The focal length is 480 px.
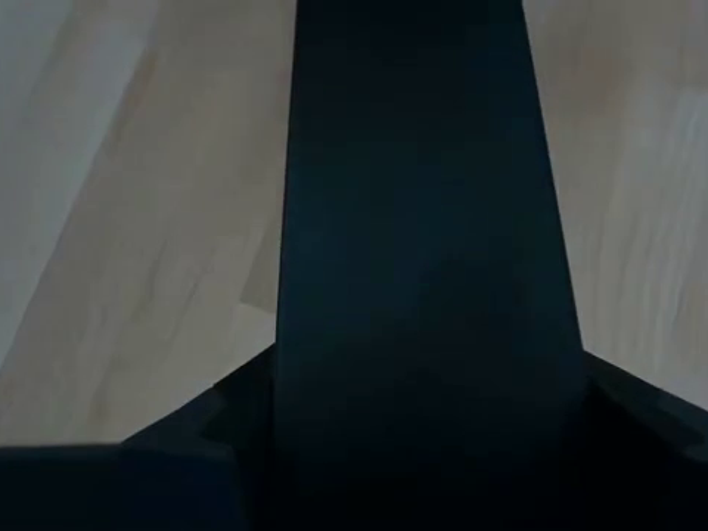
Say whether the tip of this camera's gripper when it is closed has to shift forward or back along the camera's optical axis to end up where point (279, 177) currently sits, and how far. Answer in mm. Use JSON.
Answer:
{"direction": "forward", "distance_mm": 103}

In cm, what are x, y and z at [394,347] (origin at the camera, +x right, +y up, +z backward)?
(0.6, -1.2, -7.1)

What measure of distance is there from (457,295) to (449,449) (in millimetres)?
23

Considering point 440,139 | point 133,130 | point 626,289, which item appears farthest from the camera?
point 133,130

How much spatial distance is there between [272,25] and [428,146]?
0.571ft

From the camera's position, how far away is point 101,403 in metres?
0.201

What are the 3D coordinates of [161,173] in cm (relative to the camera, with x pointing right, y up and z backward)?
(-8.5, 4.1, -21.6)

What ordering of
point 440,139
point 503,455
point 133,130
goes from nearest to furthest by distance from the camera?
point 503,455, point 440,139, point 133,130

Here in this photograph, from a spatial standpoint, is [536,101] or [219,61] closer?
[536,101]

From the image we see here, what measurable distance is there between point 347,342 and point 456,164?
37 millimetres

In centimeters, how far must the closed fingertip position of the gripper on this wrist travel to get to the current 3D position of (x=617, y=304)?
12.3

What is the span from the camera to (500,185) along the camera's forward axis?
8.2cm

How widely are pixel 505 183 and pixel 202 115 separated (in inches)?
6.89

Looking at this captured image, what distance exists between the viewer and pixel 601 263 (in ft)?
0.634

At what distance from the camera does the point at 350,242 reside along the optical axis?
78 millimetres

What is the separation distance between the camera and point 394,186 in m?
0.082

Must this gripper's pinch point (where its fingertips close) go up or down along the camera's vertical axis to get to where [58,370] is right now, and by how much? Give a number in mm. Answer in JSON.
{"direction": "down", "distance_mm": 25}

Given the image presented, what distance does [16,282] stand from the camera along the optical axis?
0.699 ft

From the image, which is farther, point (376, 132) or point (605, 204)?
point (605, 204)

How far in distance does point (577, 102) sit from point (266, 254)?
152 millimetres

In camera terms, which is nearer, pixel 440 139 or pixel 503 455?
pixel 503 455

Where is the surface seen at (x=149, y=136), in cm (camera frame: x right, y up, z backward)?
(-9.2, 5.8, -22.0)

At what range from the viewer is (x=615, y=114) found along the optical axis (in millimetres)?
203

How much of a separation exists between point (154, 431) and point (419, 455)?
0.116 feet

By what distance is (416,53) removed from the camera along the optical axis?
93 millimetres

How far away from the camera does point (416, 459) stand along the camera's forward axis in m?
0.065

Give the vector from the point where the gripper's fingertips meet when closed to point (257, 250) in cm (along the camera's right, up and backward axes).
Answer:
(-5.7, 2.6, -9.8)
